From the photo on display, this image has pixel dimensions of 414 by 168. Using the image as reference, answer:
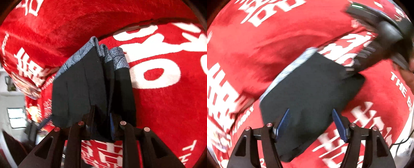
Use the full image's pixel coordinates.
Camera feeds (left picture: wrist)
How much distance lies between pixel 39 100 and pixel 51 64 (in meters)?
0.543

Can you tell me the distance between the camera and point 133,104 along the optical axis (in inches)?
4.98

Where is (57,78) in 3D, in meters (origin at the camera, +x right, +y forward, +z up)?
(-0.152, 0.239, 0.031)

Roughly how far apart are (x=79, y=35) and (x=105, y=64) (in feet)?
0.435

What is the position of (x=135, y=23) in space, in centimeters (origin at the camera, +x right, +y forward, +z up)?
(8.9, 14.7, 17.3)

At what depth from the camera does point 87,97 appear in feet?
0.472

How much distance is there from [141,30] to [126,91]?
17.0cm

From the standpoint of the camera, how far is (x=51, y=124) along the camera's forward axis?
386 millimetres

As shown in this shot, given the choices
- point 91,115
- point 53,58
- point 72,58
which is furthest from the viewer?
point 53,58

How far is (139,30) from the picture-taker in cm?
15.5

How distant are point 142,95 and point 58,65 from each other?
1.131ft

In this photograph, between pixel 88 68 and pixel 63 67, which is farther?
pixel 63 67

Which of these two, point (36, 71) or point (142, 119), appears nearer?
point (142, 119)

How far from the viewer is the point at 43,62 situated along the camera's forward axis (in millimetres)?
275

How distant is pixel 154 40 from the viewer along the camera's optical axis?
5.11 inches

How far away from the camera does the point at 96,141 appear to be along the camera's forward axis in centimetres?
18.5

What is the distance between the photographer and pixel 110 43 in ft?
0.659
